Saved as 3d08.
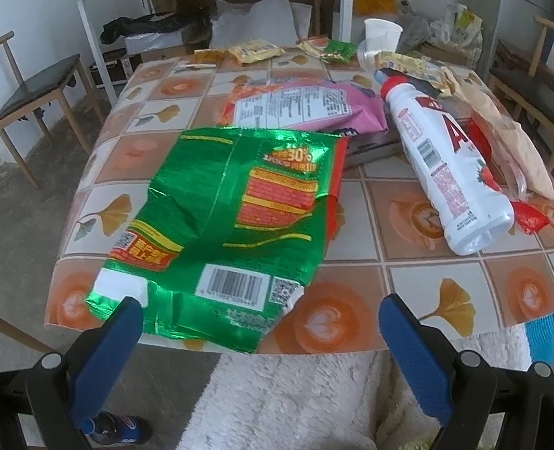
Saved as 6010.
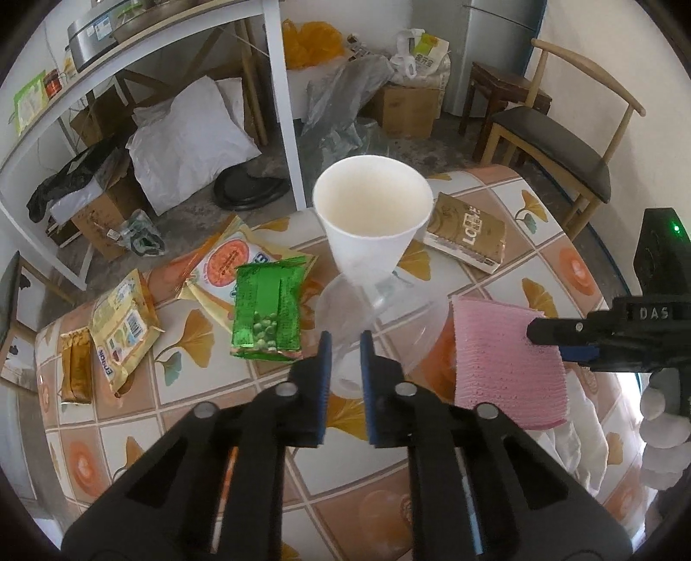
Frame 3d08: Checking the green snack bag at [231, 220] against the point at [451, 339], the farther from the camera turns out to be the green snack bag at [231, 220].
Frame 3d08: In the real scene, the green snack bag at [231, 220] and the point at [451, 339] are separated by 0.196 m, point to point.
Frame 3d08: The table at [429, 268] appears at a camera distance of 0.217 m.
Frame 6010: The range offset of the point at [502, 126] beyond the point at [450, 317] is 0.352 m.
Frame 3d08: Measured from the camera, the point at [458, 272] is 0.212 m away.
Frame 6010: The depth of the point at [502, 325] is 0.169 m.
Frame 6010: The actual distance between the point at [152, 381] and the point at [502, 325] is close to 0.286 m.
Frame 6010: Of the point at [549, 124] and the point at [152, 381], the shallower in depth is the point at [152, 381].
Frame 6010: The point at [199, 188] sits 0.999 m from the camera.
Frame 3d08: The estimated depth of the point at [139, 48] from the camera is 1.077 m.
